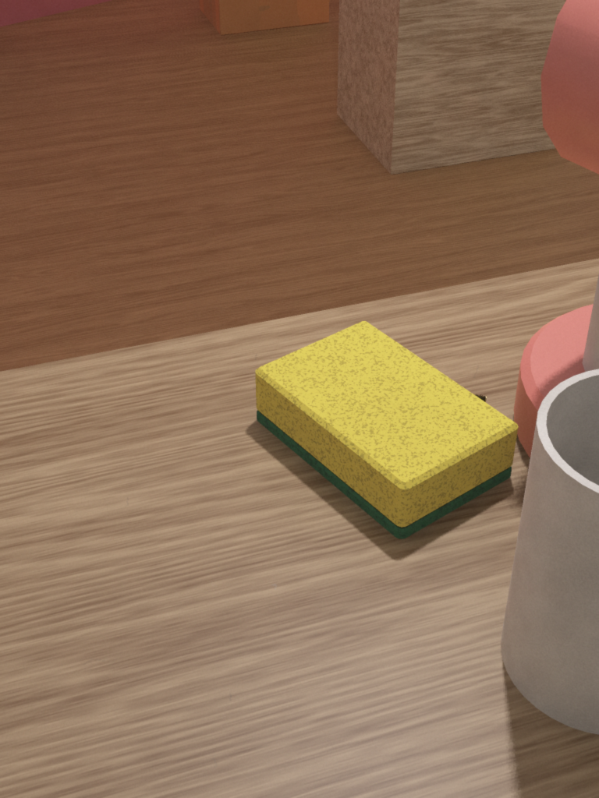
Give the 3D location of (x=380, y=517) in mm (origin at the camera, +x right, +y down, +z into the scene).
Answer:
(34, 50, 479)

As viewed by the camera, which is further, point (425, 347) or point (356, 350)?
point (425, 347)

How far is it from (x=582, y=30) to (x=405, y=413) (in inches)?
6.72

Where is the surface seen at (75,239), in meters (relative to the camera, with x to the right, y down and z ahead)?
(-0.446, -0.317, 2.261)

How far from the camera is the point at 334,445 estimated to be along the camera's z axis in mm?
486

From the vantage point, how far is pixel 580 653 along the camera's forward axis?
1.242 feet

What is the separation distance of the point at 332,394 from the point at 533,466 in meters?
0.15

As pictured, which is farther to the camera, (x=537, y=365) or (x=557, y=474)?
(x=537, y=365)

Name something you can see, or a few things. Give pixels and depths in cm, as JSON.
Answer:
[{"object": "sponge", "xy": [385, 427], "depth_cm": 48.5}]

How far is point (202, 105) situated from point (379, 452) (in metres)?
2.44

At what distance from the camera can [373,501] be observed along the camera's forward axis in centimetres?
47.8

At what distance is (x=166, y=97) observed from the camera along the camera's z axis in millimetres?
2821

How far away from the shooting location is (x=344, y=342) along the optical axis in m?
0.54

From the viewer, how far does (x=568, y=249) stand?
222.8cm

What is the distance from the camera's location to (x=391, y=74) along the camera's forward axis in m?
2.36

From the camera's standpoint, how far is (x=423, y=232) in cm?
228.2

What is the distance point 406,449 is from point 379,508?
0.03 m

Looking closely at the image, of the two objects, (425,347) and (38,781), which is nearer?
(38,781)
